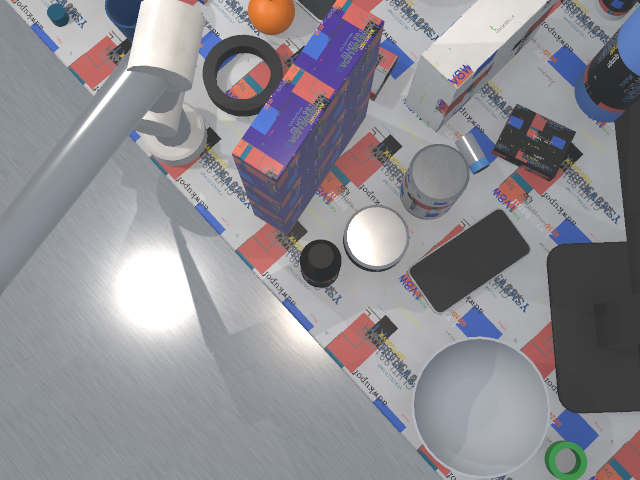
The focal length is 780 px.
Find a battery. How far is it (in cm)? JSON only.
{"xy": [472, 153], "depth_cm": 103.0}
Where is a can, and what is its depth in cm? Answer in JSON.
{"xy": [376, 238], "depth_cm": 99.9}
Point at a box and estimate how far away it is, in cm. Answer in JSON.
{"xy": [533, 142], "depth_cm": 103.2}
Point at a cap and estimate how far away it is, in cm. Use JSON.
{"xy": [58, 15], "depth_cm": 106.4}
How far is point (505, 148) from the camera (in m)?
1.030
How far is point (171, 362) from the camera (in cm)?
175.0
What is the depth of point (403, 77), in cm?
107.4
